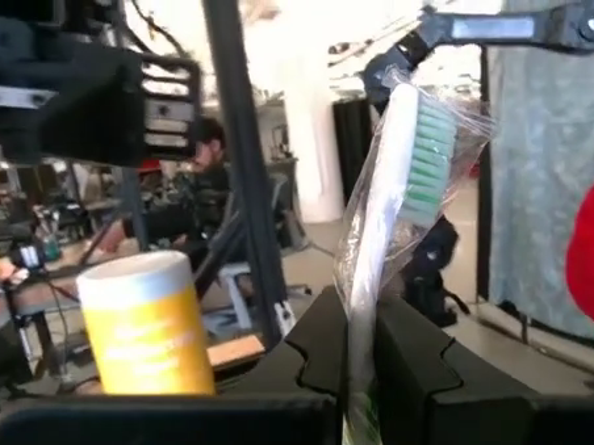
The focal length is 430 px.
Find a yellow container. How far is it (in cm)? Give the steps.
Pixel: (141, 307)
Opposite edges: (90, 342), (199, 319)
Apparent size = sqrt((199 - 90)^2 + (342 - 319)^2) = 111 px
True size: about 10.2 cm
Distance = focal length * true size / apparent size = 430 * 10.2 / 111 = 39.5 cm
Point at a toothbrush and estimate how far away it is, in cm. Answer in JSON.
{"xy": [411, 172], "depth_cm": 9.7}
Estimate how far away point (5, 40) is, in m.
0.214
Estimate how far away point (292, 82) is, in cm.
432.2
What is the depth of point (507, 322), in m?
2.316
